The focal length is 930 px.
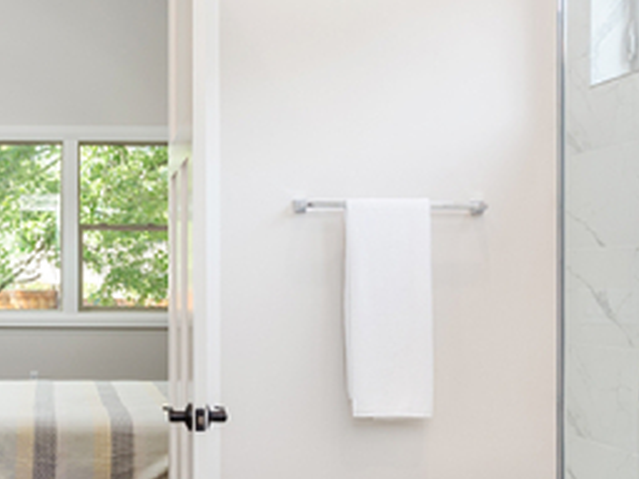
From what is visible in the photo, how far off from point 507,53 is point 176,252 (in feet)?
3.92

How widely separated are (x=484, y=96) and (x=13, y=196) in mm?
3813

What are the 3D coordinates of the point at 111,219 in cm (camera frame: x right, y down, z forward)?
(-138, -14, 608)

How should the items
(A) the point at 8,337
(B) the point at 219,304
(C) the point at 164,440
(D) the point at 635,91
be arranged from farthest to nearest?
(A) the point at 8,337
(C) the point at 164,440
(B) the point at 219,304
(D) the point at 635,91

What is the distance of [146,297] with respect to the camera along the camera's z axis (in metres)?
6.12

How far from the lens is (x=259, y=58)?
9.15 ft

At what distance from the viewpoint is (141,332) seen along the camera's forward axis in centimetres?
603

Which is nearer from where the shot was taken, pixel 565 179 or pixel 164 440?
pixel 565 179

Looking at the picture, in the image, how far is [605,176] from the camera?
106cm

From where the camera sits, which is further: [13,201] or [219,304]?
[13,201]

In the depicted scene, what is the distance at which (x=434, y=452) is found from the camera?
289 cm

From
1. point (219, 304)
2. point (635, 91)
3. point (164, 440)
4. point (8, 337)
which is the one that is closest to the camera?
point (635, 91)

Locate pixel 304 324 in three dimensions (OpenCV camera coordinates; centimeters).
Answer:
(-6, 25, 279)

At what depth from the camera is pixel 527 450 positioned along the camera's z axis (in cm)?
298

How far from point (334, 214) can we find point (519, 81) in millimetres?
683

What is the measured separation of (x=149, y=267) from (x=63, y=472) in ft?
8.42

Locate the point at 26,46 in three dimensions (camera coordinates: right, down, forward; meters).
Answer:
(-1.89, -1.26, 5.86)

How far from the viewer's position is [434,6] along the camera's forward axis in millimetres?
2961

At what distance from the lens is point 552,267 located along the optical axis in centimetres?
302

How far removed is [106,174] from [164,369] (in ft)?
4.44

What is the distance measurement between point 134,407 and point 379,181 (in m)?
1.88

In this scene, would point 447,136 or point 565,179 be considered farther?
point 447,136

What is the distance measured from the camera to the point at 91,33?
5.97 m
